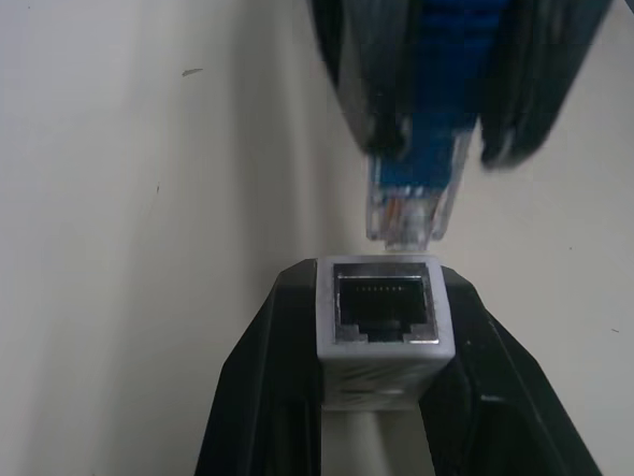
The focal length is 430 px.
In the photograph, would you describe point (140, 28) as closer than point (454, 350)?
No

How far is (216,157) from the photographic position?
0.13 m

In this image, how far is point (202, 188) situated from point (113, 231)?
0.085ft

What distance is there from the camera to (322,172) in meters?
0.12

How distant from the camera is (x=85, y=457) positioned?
0.09 meters

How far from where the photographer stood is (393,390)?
76mm

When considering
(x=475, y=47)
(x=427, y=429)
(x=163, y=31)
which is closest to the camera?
(x=475, y=47)

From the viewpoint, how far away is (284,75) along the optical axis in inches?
5.66

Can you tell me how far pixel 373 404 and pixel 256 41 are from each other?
129mm

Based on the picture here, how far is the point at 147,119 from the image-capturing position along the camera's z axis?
13.3 cm

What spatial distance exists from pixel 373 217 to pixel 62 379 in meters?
0.08

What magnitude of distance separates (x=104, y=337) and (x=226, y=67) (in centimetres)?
9.6

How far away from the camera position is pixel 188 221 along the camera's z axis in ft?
0.37

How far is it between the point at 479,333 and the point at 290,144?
84 mm

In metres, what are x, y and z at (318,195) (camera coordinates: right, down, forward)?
(0.000, -0.012, 0.120)

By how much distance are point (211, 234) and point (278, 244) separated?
0.059 feet

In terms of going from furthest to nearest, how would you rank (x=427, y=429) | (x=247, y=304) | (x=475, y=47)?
(x=247, y=304)
(x=427, y=429)
(x=475, y=47)

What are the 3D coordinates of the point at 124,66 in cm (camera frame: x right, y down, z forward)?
(-6.6, -5.9, 14.6)

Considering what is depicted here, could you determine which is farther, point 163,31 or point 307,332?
point 163,31

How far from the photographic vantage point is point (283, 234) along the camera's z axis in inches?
4.44

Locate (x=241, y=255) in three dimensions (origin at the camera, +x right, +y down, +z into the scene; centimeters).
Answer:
(-1.9, 0.4, 10.9)

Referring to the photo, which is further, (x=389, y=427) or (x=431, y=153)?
(x=389, y=427)

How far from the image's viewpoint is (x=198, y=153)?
126mm
